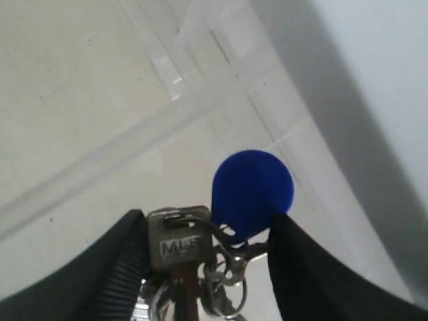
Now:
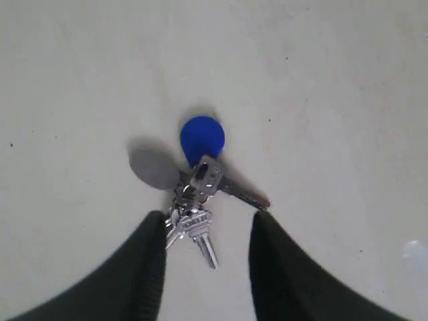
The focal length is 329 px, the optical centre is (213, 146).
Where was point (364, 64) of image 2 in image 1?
[23, 69]
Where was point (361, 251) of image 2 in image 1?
[81, 236]
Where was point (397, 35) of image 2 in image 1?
[46, 36]
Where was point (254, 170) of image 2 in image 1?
out of view
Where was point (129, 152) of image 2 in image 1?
out of view
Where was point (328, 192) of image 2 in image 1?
[29, 194]
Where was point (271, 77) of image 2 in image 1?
out of view
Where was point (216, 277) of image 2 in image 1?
out of view
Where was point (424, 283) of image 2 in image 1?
hidden
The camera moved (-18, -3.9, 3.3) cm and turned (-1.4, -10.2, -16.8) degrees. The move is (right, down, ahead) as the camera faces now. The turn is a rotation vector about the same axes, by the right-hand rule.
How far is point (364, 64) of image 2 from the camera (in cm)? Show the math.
In image 1: (23, 69)
Lens distortion: small
With the camera's turn undone = (23, 69) rotated by (1.4, 10.2, 16.8) degrees = (121, 26)
Shift in x = 121 - 364 = -243 px
Pixels from centre = 121 - 213 = -92 px
Depth = (focal length * move right - pixels from centre * move ahead) / shift = (329 * (-18) - (-92) * 3.3) / (-243) = (-5922 - (-303.6)) / (-243) = -5618.4 / (-243) = 23.1 cm
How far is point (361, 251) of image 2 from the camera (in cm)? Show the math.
In image 1: (81, 236)
Lens distortion: small
With the camera's turn undone = (81, 236) rotated by (1.4, 10.2, 16.8) degrees = (127, 192)
Shift in x = 127 - 361 = -234 px
Pixels from centre = 127 - 213 = -86 px
Depth = (focal length * move right - pixels from centre * move ahead) / shift = (329 * (-18) - (-86) * 3.3) / (-234) = (-5922 - (-283.8)) / (-234) = -5638.2 / (-234) = 24.1 cm
